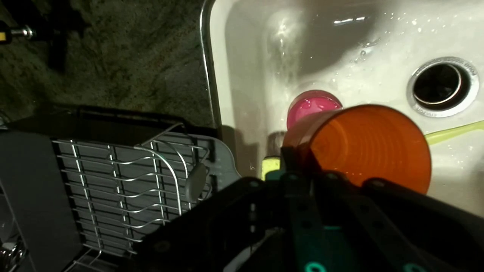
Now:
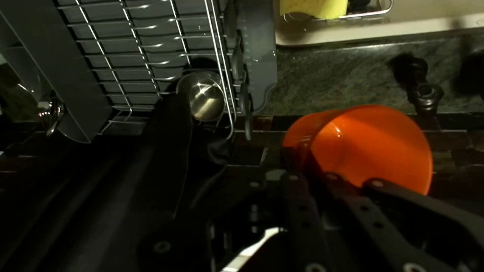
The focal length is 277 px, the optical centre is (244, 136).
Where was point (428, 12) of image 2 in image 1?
hidden
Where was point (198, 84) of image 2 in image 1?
hidden
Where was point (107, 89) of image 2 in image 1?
[83, 226]
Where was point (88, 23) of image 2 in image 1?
[81, 172]
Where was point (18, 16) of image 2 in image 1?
[12, 171]
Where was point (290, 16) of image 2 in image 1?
hidden
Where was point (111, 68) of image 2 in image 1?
[91, 212]
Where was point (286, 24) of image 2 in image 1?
hidden
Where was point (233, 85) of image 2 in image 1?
hidden
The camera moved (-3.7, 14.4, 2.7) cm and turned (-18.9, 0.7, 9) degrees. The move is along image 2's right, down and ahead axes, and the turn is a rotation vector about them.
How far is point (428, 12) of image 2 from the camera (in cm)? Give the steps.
Match in image 1: hidden, so can't triangulate
Estimated depth ~ 45.8 cm
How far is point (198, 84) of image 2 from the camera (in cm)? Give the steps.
Match in image 1: hidden, so can't triangulate
Estimated depth ~ 48.0 cm
